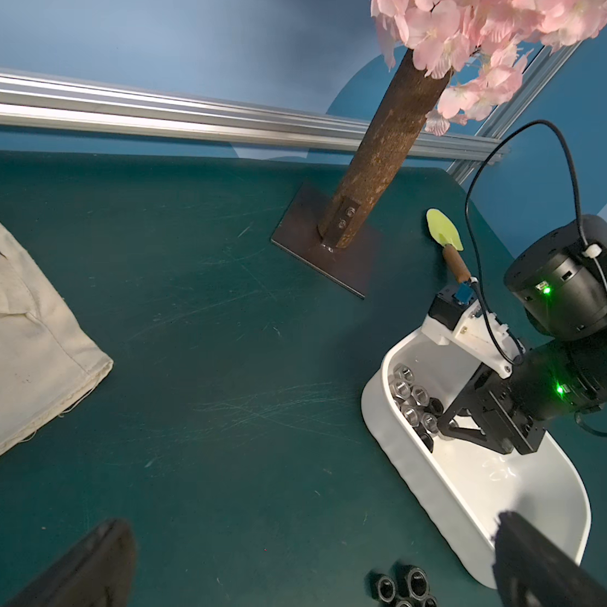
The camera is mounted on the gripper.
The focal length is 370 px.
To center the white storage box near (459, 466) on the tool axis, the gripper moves 15.9 centimeters right and 23.5 centimeters down.
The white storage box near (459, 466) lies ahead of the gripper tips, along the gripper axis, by 22.2 centimeters.
